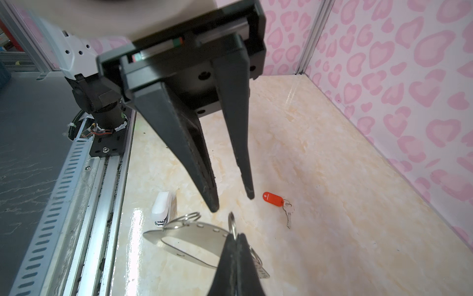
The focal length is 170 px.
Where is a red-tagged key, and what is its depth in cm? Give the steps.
Position in the image: (270, 197)
Endpoints: (262, 194), (283, 203)
Apparent span = √((283 - 262)² + (203 - 194)²) = 23 px
Actual span ≈ 4.9 cm
Distance from the camera = focal length · actual span / apparent span = 170 · 4.9 / 23 = 36.2 cm
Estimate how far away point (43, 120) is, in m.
0.443
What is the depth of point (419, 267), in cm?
32.6
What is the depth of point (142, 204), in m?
0.343
